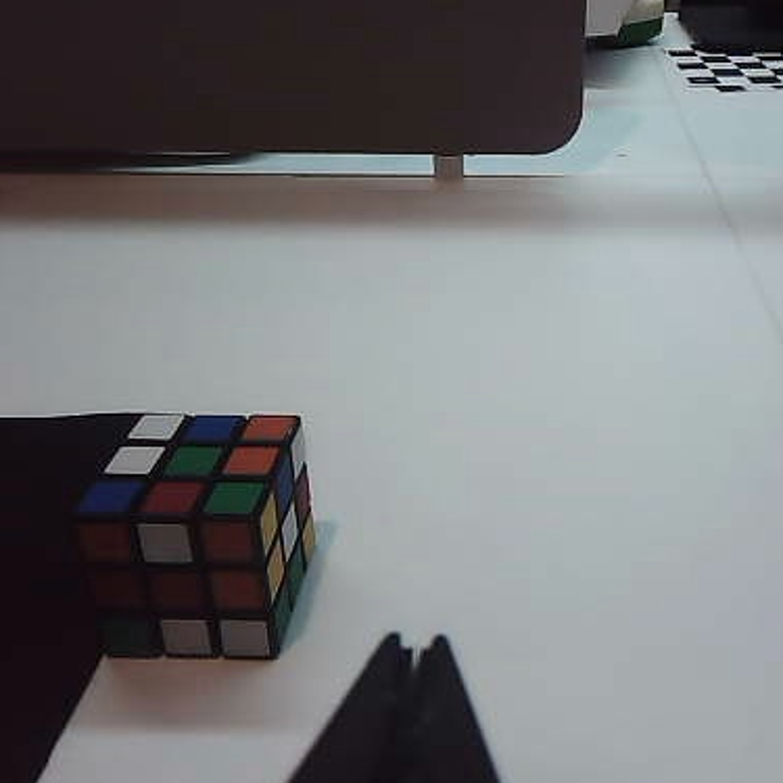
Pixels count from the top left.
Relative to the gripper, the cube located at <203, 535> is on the left.
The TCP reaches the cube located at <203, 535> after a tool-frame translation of 0.086 m to the left, 0.126 m down and 0.144 m forward.
